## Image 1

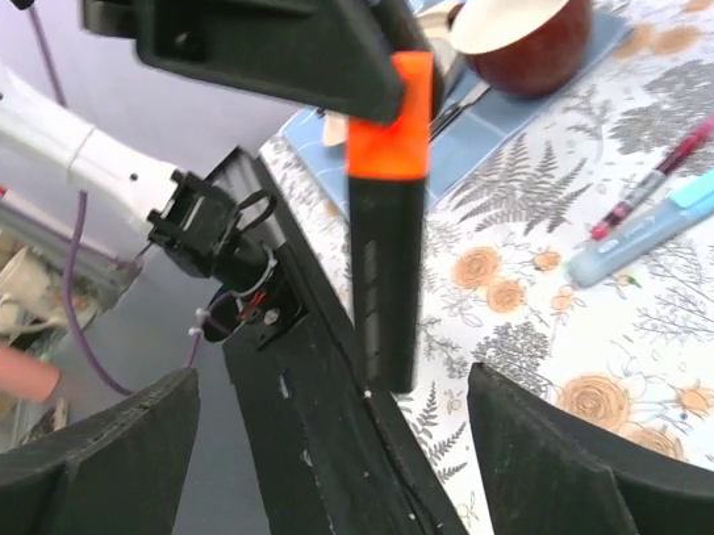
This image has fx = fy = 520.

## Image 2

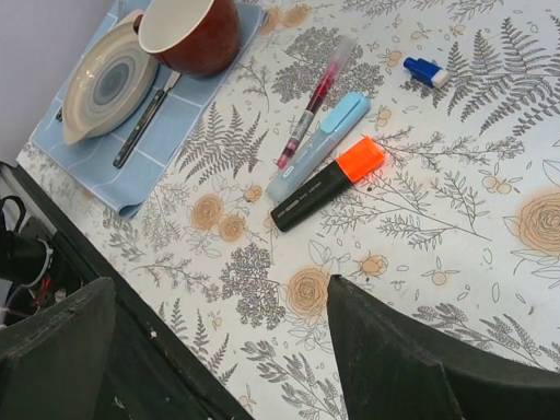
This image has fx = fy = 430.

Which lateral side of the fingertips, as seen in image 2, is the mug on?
left
